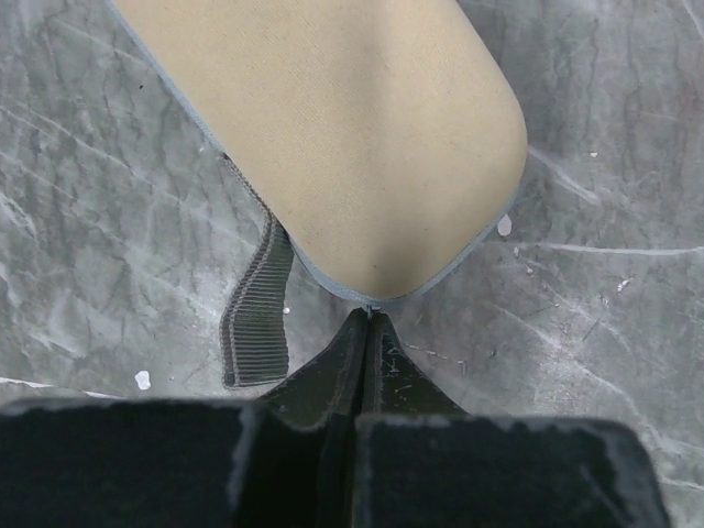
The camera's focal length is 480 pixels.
- Estimate the distance between the camera and the tan pouch @ (x=367, y=132). Answer in centimeters. No need to be exact. Write numbers in words.
- eleven centimetres
- Pixel (x=554, y=395) or pixel (x=326, y=415), farther from camera?
- pixel (x=554, y=395)
- Depth ordering question: pixel (x=212, y=51) in front of pixel (x=397, y=405) relative to the camera? True or false?
- false
- Please determine how far apart the tan pouch @ (x=367, y=132) and pixel (x=582, y=232) are. Answer in centimeters. No need to be exact. Write numbers in words.
- nine centimetres
